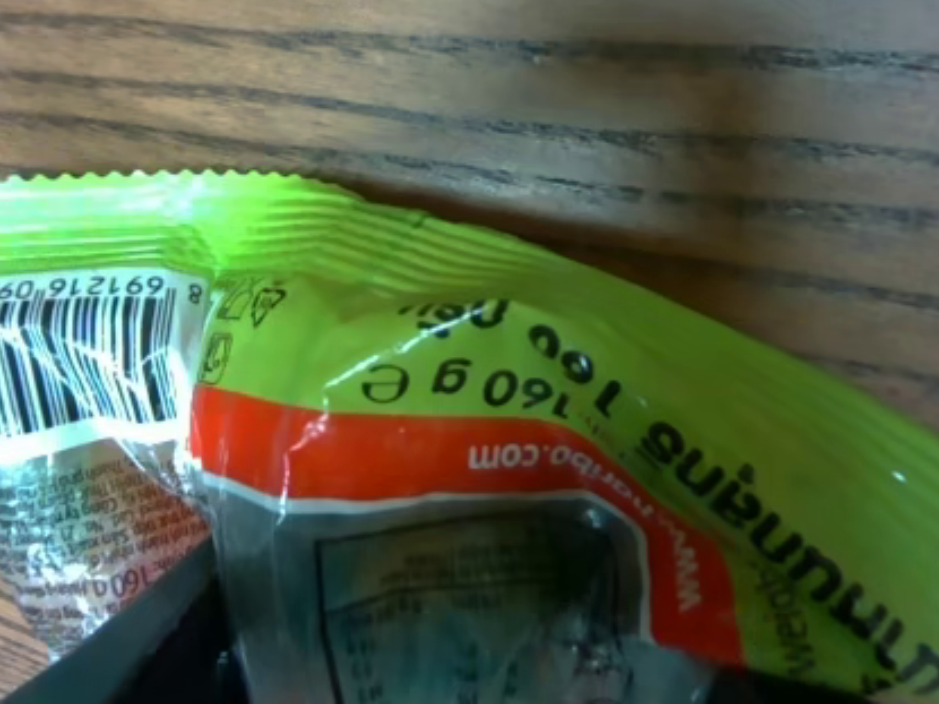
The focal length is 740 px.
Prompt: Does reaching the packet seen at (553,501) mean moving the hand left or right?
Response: right

